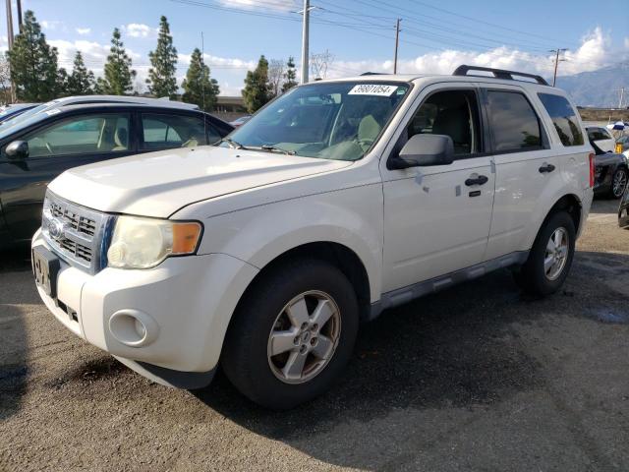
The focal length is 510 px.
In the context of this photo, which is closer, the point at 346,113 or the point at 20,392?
the point at 20,392

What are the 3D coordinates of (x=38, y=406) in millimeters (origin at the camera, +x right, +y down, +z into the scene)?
(-1534, 949, 2838)

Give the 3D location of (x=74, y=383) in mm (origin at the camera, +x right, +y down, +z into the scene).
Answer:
(-1451, 893, 3078)

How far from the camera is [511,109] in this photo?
13.7 feet

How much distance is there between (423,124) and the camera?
3.61 m

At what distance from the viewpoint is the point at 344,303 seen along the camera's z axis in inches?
114

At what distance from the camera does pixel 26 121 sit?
5.46 m

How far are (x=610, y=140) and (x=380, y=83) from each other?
42.8 ft

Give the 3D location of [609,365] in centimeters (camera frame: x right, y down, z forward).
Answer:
(204, 89, 351)

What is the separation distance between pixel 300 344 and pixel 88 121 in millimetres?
4149

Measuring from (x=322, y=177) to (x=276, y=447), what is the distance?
1.42 metres

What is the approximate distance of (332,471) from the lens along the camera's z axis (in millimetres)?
2381

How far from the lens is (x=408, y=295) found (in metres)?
3.40

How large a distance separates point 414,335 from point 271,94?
5859cm

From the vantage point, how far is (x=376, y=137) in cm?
318

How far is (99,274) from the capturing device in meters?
2.36

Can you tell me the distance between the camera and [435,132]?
3869mm

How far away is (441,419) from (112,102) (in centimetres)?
549

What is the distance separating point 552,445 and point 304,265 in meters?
1.57

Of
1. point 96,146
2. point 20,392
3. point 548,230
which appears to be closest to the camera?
point 20,392

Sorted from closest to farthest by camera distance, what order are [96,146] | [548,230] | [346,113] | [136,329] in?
[136,329]
[346,113]
[548,230]
[96,146]

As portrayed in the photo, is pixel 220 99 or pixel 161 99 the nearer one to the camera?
pixel 161 99

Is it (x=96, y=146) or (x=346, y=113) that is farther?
(x=96, y=146)
